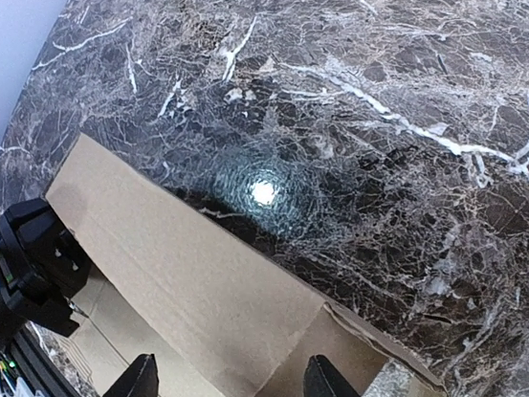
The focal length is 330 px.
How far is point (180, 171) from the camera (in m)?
0.266
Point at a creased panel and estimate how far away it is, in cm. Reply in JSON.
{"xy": [203, 273], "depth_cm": 12.3}
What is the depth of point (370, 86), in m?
0.200
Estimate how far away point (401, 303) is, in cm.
16.8
